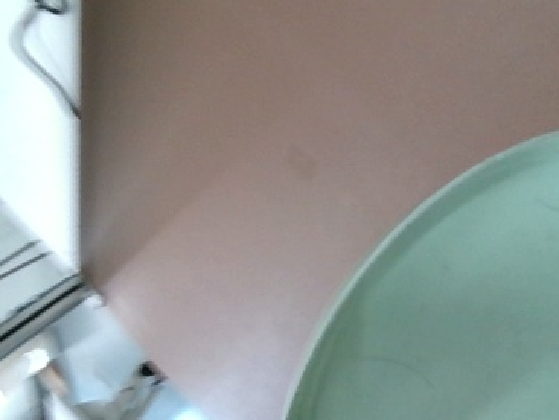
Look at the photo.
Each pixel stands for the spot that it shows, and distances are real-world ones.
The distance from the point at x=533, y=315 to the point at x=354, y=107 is 285 millimetres.
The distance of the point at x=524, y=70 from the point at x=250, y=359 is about 558 millimetres.
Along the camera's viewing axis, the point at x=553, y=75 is 326 millimetres out.
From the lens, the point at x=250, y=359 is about 784 millimetres away.
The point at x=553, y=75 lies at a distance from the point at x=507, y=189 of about 202 millimetres.
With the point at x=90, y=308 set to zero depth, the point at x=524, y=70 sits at -737 millimetres.
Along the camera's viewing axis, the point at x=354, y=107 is 436 millimetres out.
